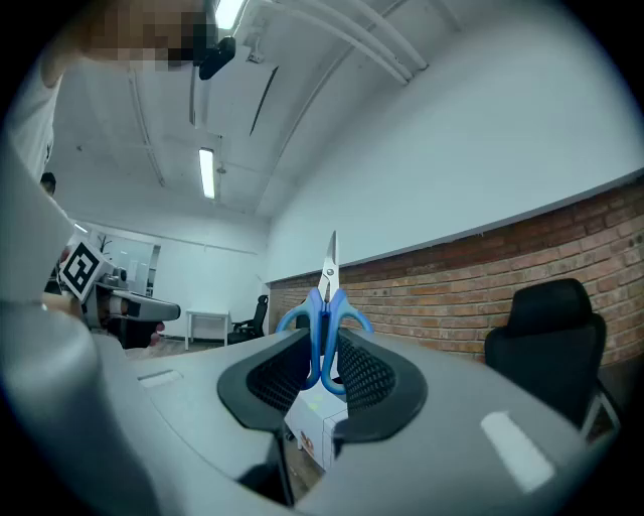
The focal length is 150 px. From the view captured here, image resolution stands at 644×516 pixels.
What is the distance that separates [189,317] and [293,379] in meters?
3.644

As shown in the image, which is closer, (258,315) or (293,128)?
(293,128)

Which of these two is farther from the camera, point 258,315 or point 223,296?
point 223,296

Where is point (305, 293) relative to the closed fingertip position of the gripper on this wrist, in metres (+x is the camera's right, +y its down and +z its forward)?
(-0.211, 0.438, 1.747)

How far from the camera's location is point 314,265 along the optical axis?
1.509 m

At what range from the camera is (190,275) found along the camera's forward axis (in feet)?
8.291

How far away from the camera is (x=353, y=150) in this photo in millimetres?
1241

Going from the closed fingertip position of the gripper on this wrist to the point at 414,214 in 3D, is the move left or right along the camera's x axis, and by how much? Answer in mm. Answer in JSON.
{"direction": "right", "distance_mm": 480}

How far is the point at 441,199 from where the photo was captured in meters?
0.584

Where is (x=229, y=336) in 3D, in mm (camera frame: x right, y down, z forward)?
(-1468, 1288, 2006)

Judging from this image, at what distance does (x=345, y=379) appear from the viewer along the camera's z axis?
84 mm

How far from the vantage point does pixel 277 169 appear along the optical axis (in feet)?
7.454

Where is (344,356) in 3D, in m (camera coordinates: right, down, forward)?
(0.015, 0.068, 0.089)

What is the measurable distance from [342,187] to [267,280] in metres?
2.557

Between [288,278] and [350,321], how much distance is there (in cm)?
138.4

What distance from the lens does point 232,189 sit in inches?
106.96

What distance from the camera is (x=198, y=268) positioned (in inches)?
104.51

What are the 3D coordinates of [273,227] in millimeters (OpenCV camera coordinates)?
(-1160, -639, 3412)

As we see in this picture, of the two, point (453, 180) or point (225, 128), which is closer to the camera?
point (453, 180)

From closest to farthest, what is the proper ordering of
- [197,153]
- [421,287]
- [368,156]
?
[421,287] → [368,156] → [197,153]

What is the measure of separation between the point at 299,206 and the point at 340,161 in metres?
0.963

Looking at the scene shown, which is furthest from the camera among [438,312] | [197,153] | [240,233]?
[240,233]

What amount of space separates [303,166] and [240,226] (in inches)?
84.30

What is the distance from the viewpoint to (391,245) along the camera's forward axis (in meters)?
0.798

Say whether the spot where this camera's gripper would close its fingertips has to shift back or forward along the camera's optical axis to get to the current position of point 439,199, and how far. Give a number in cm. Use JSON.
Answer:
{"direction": "forward", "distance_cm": 48.5}

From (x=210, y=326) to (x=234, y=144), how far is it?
3337 mm

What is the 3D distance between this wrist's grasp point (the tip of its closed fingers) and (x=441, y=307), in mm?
821
